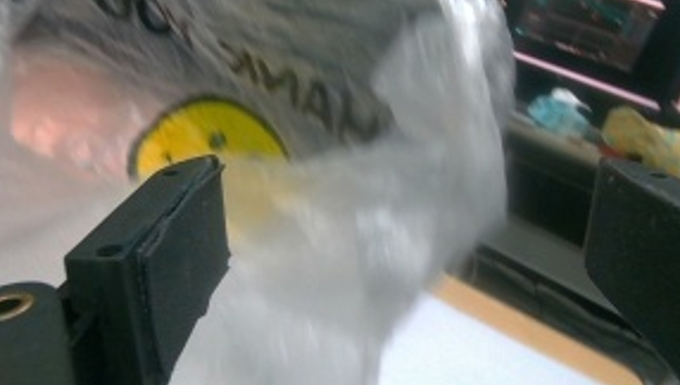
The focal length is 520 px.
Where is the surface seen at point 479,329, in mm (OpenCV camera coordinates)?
(137, 133, 503)

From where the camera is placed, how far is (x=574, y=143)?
1273 millimetres

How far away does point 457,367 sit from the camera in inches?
17.37

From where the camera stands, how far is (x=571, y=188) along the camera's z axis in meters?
1.624

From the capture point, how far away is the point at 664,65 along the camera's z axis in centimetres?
142.2

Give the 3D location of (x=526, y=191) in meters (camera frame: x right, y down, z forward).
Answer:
(0.628, -0.004, 1.703)

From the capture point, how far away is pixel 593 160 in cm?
116.6

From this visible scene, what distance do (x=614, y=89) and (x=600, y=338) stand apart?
979mm

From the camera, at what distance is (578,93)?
1.541 metres

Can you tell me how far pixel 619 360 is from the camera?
1.835 m

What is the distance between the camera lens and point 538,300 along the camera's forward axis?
203.8 cm

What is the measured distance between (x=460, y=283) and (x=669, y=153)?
878 mm

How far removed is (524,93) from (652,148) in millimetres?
492

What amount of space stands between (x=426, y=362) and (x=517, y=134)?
0.876 m

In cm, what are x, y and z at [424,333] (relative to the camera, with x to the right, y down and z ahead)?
(7.7, 12.8, 47.0)

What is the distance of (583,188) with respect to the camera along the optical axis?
1.601 metres
